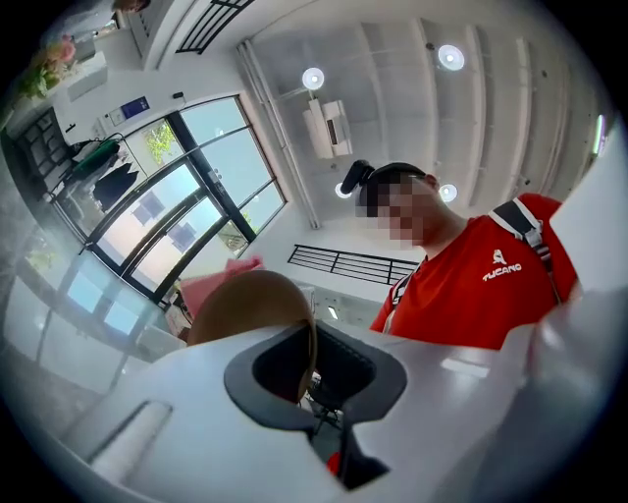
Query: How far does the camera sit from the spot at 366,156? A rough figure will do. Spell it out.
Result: fourteen feet
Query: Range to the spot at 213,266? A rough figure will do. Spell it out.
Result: ten feet
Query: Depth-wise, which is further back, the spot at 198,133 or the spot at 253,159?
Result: the spot at 253,159
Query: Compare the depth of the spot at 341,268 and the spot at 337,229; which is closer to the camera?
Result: the spot at 341,268
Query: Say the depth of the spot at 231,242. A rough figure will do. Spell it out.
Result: eleven feet
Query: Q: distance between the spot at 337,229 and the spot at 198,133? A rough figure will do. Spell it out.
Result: sixteen feet
